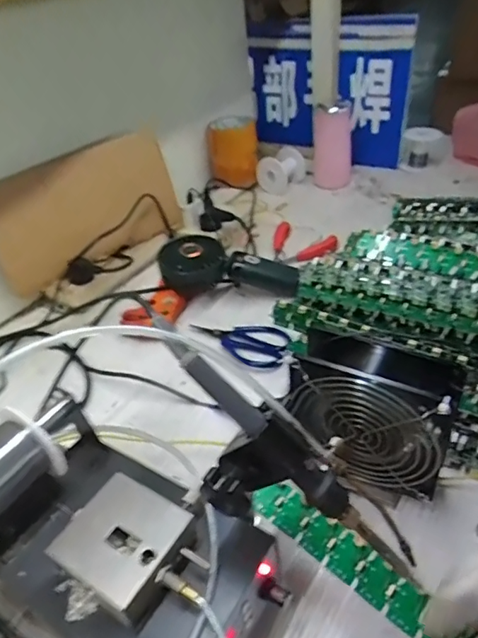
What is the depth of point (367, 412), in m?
0.361
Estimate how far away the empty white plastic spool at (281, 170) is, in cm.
90.1
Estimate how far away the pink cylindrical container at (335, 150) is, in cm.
86.4
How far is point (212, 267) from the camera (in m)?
0.615
